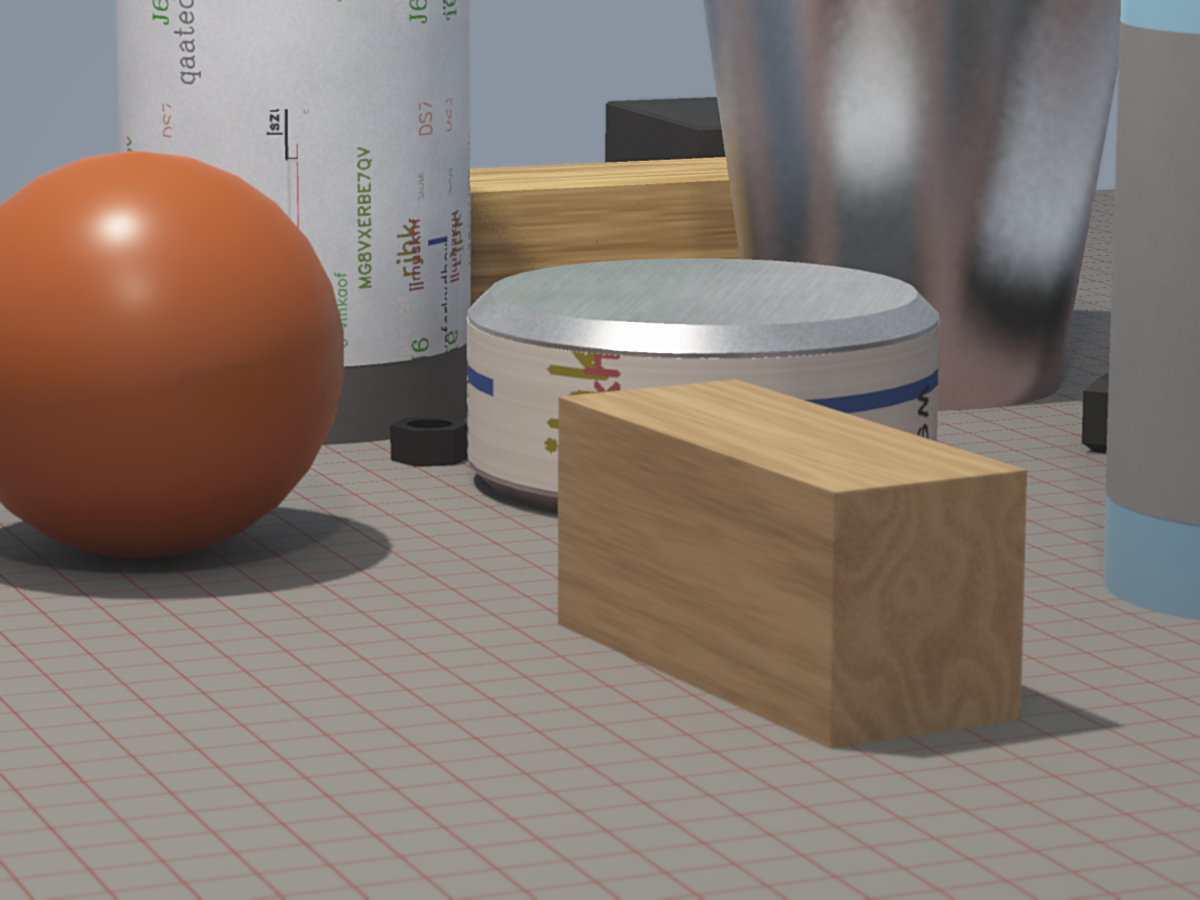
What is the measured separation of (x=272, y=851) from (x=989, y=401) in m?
0.32

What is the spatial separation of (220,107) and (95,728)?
0.21 m

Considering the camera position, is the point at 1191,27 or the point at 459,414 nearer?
the point at 1191,27

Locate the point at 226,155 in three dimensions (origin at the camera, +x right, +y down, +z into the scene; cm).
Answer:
(-7.0, -5.5, 70.2)

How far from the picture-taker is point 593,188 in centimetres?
83.1

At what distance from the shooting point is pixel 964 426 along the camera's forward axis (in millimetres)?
733

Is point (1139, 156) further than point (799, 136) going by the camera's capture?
No

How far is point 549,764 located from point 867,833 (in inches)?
1.99

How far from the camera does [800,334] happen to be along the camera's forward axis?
2.097 ft

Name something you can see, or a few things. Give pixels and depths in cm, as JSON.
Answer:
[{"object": "block", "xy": [794, 559], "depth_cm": 51.3}]

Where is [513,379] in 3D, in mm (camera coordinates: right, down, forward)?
(-15, -12, 652)

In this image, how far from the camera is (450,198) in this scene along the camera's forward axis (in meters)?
0.72

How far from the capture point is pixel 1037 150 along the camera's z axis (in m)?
0.74

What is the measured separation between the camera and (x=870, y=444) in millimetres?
534

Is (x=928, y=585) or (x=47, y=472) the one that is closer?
(x=928, y=585)

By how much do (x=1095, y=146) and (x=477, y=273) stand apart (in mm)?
147

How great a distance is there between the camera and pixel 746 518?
523 millimetres

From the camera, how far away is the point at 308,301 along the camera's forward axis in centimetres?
60.1
